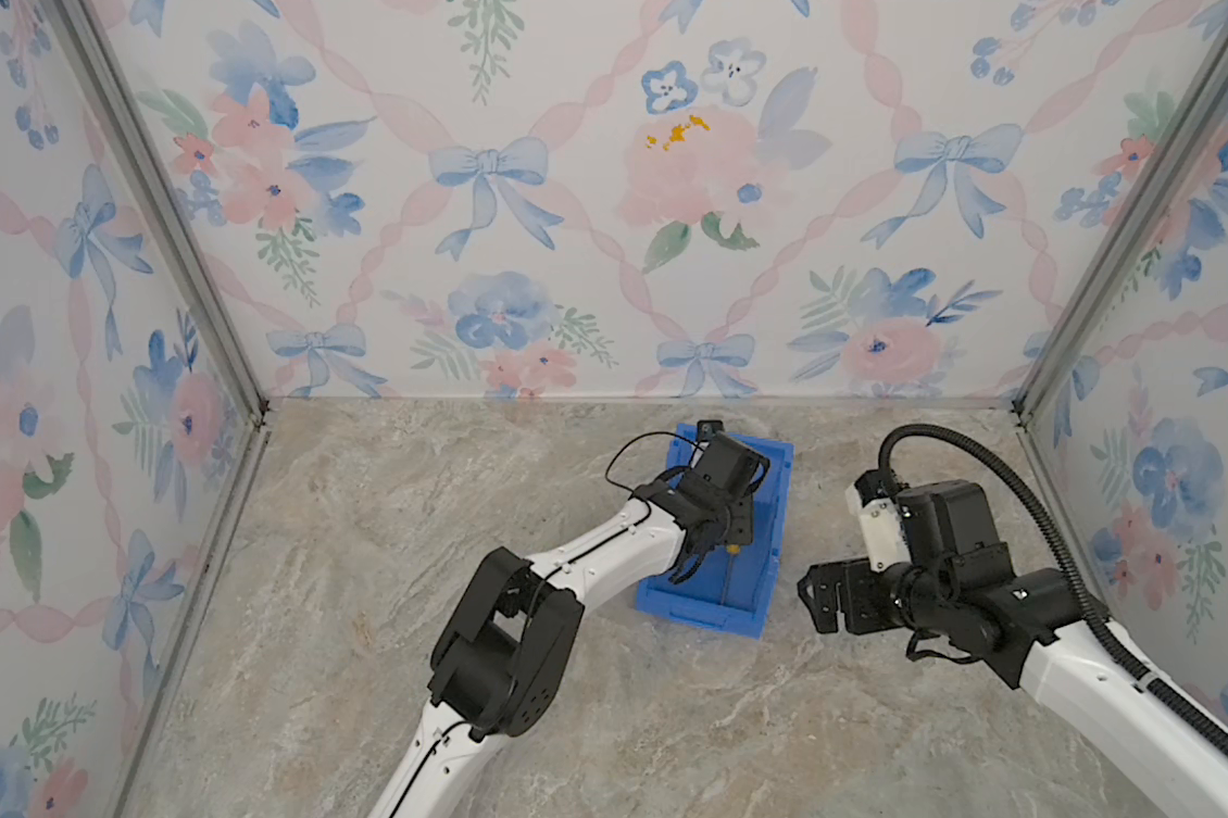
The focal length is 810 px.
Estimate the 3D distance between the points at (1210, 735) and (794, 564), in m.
0.586
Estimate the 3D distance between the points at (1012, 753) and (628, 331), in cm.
71.2
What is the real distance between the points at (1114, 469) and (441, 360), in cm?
93.9
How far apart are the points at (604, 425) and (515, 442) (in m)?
0.135
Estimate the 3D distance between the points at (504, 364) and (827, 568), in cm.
63.3
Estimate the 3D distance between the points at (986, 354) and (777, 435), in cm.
33.2
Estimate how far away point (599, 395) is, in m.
1.245
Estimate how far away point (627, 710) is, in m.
0.927
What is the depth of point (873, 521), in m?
0.755
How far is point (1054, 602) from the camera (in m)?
0.568
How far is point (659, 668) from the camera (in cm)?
95.8
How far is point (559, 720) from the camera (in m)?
0.918
